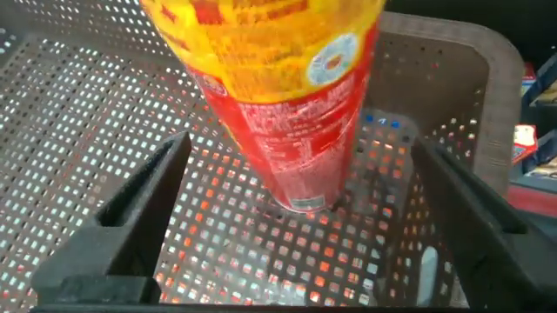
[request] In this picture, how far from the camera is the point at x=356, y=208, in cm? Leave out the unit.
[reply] 23.6
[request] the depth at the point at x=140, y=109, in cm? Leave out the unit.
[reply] 28.8
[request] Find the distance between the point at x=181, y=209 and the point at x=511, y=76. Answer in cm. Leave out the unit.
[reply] 25.9
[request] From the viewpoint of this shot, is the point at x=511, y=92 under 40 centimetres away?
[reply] Yes
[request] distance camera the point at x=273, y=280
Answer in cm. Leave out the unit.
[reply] 23.2
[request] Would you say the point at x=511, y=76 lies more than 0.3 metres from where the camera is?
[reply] No
